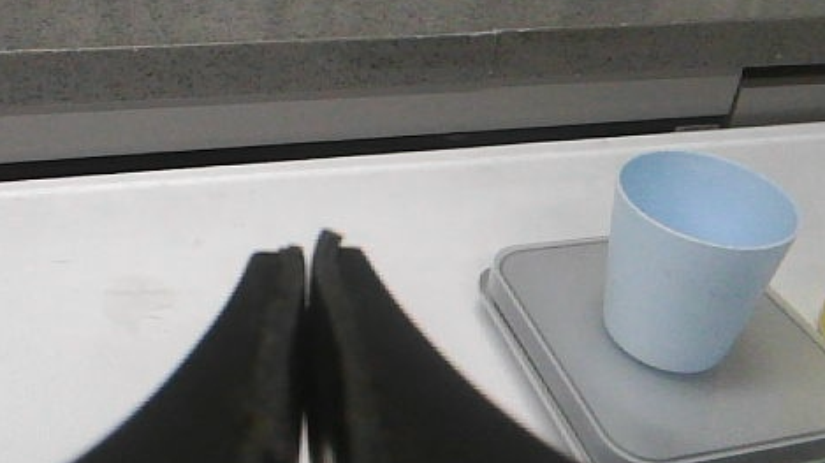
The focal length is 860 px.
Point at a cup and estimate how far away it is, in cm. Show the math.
Location: (681, 242)
Edge pixels: (668, 371), (718, 156)
Size in pixels = √((718 − 668)² + (371 − 156)²) = 221 px
Real size ≈ 10.0 cm
Distance = focal length × real size / size in pixels = 860 × 10.0 / 221 = 38.9 cm
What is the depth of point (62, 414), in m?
0.413
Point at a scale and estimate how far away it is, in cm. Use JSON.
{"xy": [751, 444], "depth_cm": 36.8}
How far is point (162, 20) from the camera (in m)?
0.583
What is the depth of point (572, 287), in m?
0.450
